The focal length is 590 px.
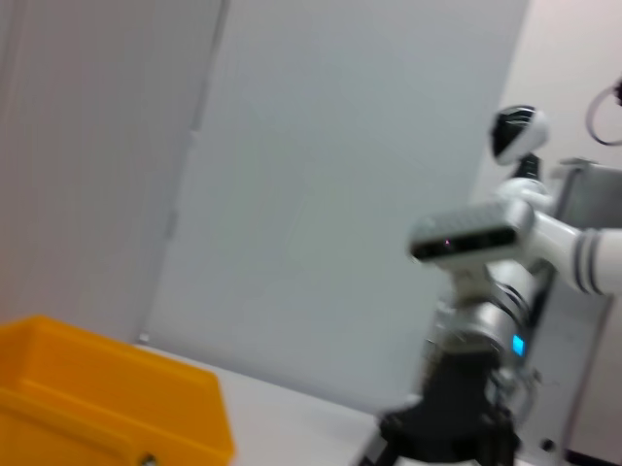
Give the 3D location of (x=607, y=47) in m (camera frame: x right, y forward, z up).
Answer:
(1.094, 2.156, 0.681)

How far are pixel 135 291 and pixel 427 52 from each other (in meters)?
0.506

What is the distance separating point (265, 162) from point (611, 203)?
4.977ft

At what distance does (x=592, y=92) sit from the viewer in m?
2.182

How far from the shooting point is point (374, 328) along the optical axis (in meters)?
0.824

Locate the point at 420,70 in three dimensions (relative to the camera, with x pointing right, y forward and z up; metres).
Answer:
(0.154, 0.792, 0.220)

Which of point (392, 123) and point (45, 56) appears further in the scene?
point (392, 123)

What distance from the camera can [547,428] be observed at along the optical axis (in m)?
2.042

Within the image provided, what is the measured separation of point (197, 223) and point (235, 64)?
0.231m

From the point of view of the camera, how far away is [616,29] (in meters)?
2.146

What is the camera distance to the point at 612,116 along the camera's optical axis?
7.127 feet

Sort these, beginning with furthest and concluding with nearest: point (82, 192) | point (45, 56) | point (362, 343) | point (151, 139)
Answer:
point (362, 343)
point (151, 139)
point (82, 192)
point (45, 56)

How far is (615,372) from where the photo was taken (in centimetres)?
268.4

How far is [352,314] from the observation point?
2.717ft

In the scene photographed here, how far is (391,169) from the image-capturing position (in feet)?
2.646

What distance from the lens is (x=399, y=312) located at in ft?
2.679

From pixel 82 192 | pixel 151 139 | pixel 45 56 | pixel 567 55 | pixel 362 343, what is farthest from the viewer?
pixel 567 55

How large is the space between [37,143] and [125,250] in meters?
0.254

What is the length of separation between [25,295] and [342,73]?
0.485m

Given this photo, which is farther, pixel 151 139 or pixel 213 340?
pixel 213 340

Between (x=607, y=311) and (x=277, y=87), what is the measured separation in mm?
1801

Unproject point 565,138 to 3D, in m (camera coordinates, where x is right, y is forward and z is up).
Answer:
(0.970, 2.226, 0.362)

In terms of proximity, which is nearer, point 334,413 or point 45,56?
point 45,56
